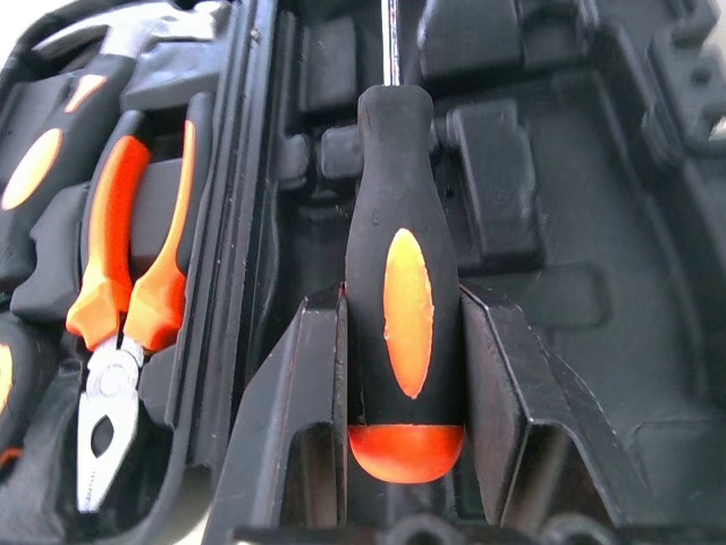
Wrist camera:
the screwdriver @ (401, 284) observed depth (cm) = 7.7
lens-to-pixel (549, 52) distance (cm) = 15.1
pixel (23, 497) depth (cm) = 13.3
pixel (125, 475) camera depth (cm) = 12.8
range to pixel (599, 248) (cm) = 13.0
